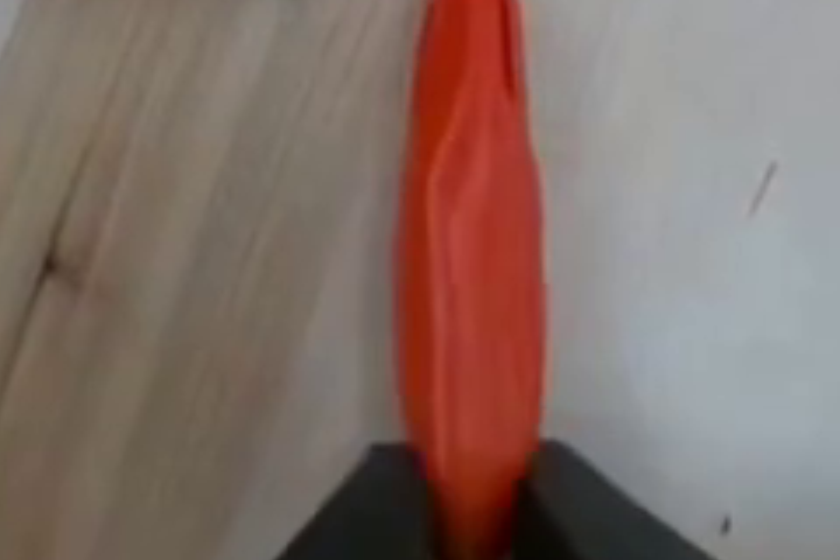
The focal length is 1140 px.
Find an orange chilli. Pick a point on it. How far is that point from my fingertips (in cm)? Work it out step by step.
Where the fingertips would meet: pixel (464, 499), depth: about 10.9 cm
Orange chilli: pixel (470, 215), depth: about 9.5 cm
Ahead = object depth - fingertip depth = 9.5 - 10.9 = -1.4 cm
Right of the fingertips: about -0.1 cm
Down from the fingertips: about -2.6 cm
Total distance = sqrt(ahead^2 + right^2 + down^2) = sqrt((-1.4)^2 + (-0.1)^2 + (-2.6)^2) = 3.0 cm
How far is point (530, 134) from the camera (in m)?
0.098
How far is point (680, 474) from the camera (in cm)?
10.3
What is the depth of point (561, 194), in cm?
10.3
